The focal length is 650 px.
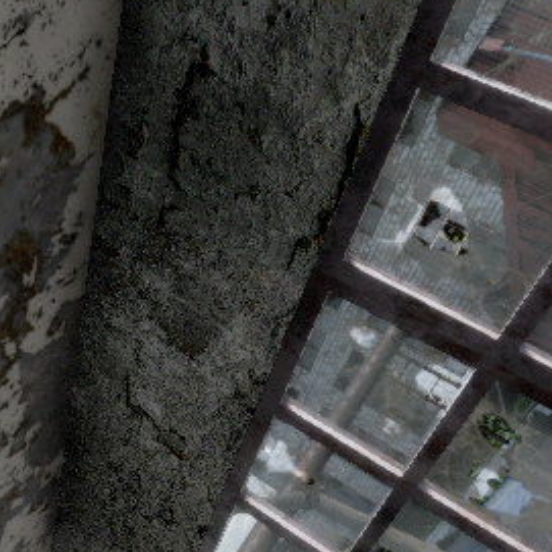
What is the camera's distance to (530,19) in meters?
11.5

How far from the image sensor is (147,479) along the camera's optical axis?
634cm

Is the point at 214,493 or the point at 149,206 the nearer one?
the point at 149,206

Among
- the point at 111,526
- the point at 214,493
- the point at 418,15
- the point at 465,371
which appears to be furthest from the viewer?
the point at 465,371

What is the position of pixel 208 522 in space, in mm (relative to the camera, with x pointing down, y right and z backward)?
(2408, -681, -6177)

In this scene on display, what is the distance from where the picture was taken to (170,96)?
4.35 meters

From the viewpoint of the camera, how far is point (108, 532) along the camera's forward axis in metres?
7.14

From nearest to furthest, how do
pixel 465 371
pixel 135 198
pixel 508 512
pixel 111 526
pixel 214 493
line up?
1. pixel 135 198
2. pixel 214 493
3. pixel 111 526
4. pixel 508 512
5. pixel 465 371

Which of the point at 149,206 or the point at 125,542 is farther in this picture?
the point at 125,542

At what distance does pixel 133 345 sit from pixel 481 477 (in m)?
22.3

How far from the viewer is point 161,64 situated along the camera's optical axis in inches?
168

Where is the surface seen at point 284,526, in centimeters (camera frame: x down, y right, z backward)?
(225, 4, -576)

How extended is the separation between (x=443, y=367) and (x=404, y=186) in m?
9.11

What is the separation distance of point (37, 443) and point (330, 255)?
370 centimetres

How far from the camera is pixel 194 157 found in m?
4.47

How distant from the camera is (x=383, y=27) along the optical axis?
11.8ft

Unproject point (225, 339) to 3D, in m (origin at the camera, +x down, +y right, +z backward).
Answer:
(0.50, -0.43, -5.05)

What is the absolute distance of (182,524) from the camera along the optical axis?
252 inches

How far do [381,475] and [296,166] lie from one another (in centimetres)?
244

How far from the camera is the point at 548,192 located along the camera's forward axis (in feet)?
35.9

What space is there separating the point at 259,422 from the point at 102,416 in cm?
182

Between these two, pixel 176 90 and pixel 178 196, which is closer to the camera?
pixel 176 90

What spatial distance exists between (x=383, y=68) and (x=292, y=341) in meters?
2.01
